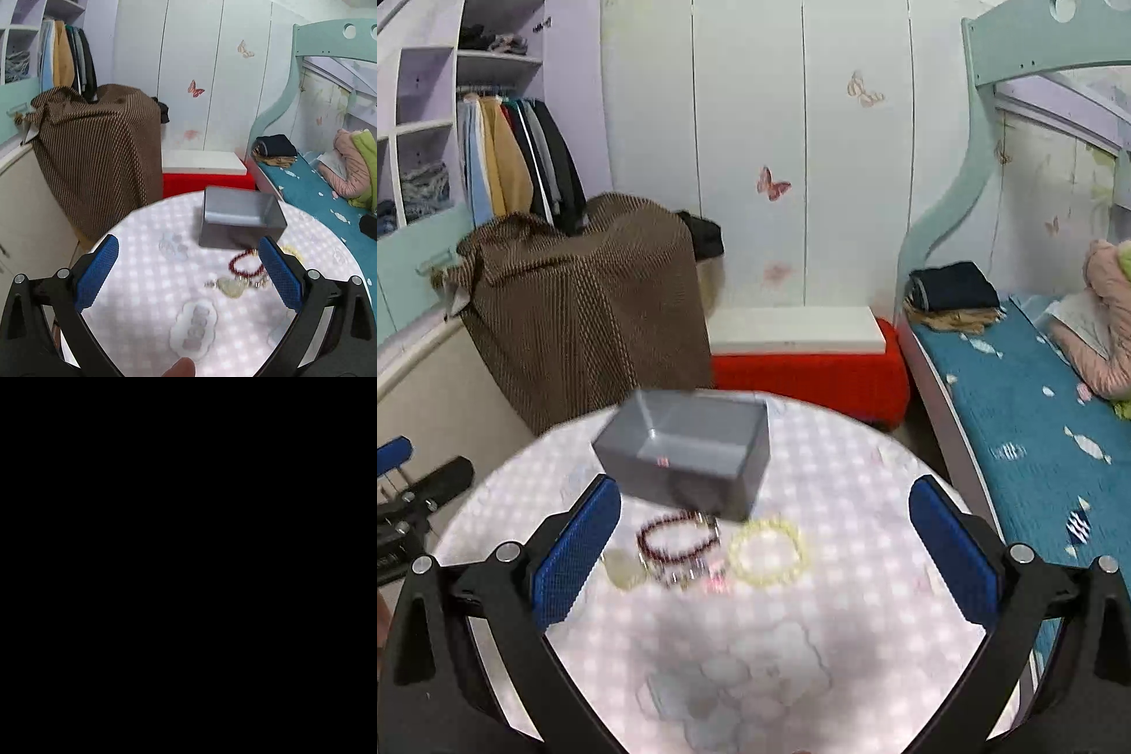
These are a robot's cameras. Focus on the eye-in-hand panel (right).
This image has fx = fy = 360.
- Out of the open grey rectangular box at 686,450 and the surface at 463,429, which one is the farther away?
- The surface at 463,429.
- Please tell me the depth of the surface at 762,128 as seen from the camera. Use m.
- ~1.047 metres.
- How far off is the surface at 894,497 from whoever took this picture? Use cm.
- ~30.2 centimetres.
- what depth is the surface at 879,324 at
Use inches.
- ~53.2 inches.
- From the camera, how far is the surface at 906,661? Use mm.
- ~175 millimetres.
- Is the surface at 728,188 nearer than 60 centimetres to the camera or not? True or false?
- False.
